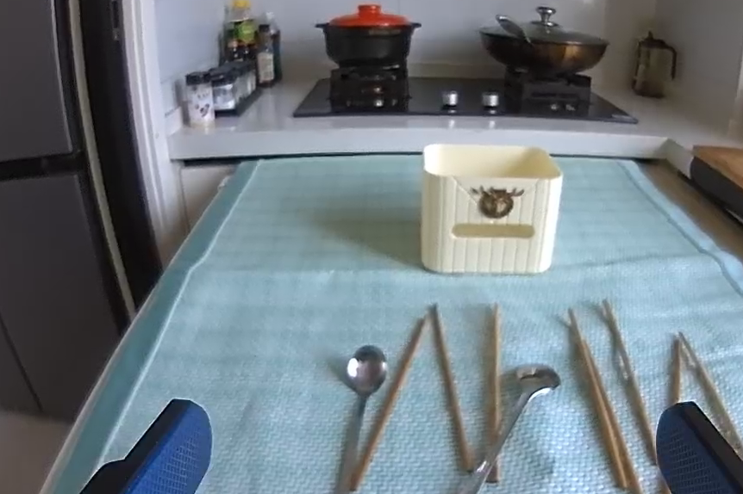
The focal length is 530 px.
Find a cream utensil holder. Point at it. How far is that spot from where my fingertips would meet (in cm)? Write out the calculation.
Where the fingertips would meet: at (430, 392), depth ≈ 13.1 cm
Cream utensil holder: at (490, 202), depth ≈ 60.5 cm
Ahead = object depth − fingertip depth = 60.5 − 13.1 = 47.4 cm
Right of the fingertips ≈ 6.8 cm
Down from the fingertips ≈ -9.3 cm
Distance = √(ahead² + right² + down²) = √(47.4² + 6.8² + (-9.3)²) = 48.8 cm
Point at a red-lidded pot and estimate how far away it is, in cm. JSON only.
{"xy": [371, 35], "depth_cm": 113.2}
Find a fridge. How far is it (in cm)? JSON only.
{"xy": [2, 233], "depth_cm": 96.8}
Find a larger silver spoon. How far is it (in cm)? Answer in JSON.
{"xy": [365, 369], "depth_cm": 47.1}
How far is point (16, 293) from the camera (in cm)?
104.5
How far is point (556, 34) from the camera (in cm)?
115.9
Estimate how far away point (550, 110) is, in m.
1.180
